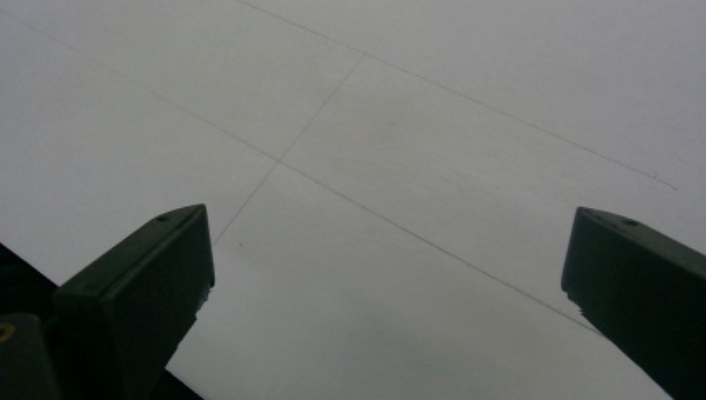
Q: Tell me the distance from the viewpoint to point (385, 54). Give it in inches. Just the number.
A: 9.0
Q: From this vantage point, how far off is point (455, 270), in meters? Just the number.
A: 0.172
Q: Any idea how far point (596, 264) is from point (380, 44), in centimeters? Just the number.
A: 19.1
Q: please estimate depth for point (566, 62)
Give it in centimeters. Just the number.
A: 22.7
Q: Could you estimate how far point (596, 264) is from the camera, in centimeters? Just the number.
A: 8.7
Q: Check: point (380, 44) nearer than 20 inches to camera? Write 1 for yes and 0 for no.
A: 1
